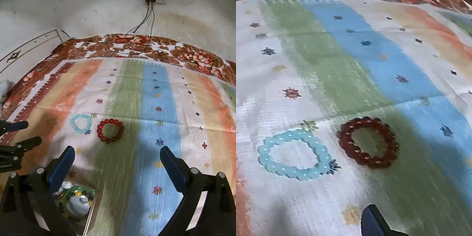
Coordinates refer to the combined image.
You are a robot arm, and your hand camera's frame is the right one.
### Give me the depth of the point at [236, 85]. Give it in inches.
12.0 in or so.

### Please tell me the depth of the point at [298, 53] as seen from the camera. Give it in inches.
Around 15.4 in.

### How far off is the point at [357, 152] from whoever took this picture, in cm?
The point at [357, 152] sits about 27.3 cm away.

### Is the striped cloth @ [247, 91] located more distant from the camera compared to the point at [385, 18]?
no

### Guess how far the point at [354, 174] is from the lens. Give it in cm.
25.3 cm.

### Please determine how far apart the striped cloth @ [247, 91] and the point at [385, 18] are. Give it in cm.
Roughly 44.0 cm.

